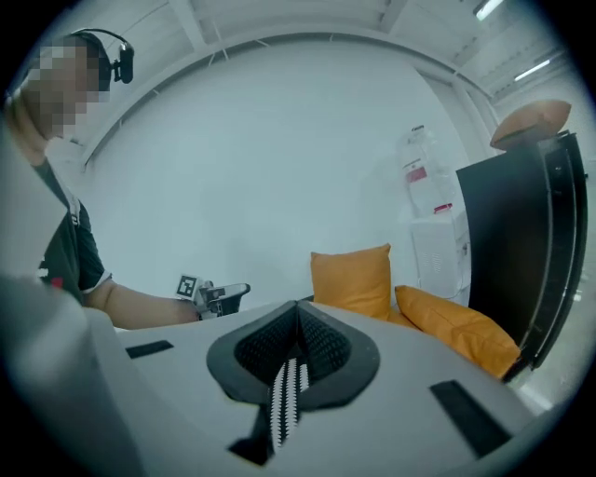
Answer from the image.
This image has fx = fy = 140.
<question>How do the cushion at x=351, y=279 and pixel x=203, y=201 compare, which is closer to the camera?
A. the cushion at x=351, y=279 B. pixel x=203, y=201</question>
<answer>A.</answer>
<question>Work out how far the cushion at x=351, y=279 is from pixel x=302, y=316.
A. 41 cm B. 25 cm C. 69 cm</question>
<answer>A.</answer>
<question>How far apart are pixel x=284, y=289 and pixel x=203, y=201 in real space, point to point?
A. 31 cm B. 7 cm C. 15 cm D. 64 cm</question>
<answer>D.</answer>
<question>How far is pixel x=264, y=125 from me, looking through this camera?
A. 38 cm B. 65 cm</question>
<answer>B.</answer>
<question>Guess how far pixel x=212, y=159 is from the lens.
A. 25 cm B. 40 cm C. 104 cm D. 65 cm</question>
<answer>D.</answer>
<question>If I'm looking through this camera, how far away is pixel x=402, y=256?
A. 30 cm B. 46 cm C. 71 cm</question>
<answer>C.</answer>
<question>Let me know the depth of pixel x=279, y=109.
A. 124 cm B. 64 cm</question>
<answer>B.</answer>
